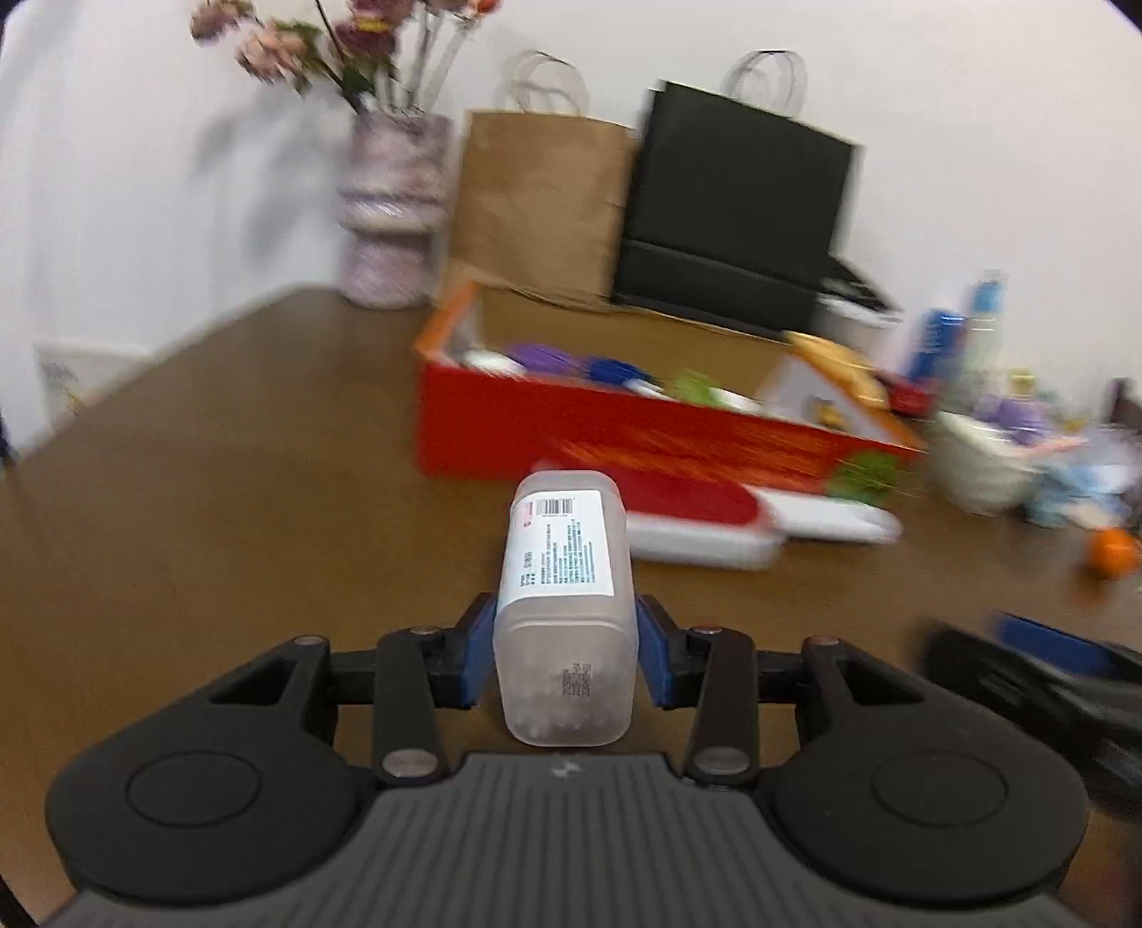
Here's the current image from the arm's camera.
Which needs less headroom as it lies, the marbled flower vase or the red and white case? the red and white case
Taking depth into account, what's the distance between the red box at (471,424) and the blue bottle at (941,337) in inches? 29.2 inches
